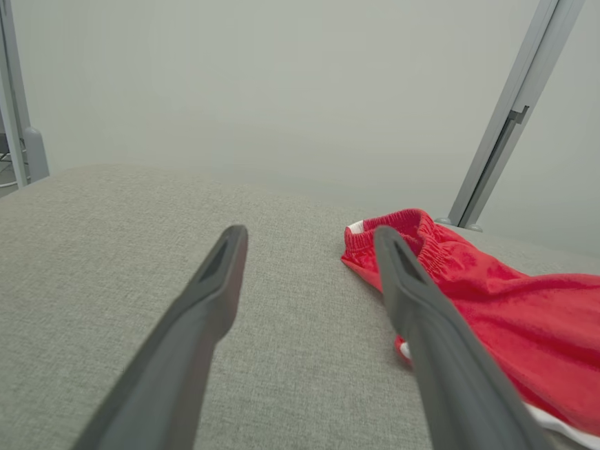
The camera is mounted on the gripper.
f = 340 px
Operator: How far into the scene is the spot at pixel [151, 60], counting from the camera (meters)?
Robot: Around 0.682 m.
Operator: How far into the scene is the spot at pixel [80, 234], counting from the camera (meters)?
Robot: Around 0.310 m.
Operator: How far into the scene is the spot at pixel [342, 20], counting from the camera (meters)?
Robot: Around 0.586 m.
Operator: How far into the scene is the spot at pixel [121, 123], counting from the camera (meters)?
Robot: Around 0.763 m.
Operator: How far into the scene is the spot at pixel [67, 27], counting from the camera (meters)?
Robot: Around 0.678 m.
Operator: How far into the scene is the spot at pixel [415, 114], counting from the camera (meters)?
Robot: Around 0.641 m.
